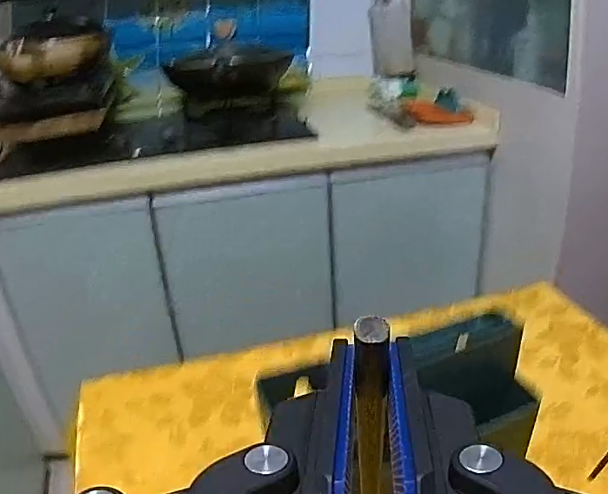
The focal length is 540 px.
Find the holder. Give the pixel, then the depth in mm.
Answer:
(474,380), 401 mm

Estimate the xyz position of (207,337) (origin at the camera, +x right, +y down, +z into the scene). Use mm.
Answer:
(-220, 205, 1192)

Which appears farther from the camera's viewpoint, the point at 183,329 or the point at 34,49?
the point at 183,329

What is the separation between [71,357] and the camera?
113.6 centimetres

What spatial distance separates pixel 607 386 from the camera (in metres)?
0.533

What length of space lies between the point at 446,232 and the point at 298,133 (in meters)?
0.410

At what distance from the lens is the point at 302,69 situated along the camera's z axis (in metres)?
1.524

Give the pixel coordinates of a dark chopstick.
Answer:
(370, 458)

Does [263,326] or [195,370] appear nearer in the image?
[195,370]

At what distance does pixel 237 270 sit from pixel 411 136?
0.468 m

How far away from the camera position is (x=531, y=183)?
1032 millimetres

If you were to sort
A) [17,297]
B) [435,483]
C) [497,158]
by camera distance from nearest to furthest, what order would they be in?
[435,483], [17,297], [497,158]

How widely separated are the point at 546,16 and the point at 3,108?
1.132 meters

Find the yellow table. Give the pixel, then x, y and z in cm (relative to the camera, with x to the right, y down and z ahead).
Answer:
(157, 423), at (-16.2, 19.1, 54.5)

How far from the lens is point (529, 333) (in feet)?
2.108

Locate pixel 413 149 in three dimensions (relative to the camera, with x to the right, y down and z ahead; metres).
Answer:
(0.230, -0.207, 1.106)

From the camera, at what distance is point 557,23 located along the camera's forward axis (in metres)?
0.854

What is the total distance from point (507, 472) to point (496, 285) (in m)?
1.245

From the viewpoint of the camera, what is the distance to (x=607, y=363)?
0.568 meters

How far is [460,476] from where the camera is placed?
0.239ft
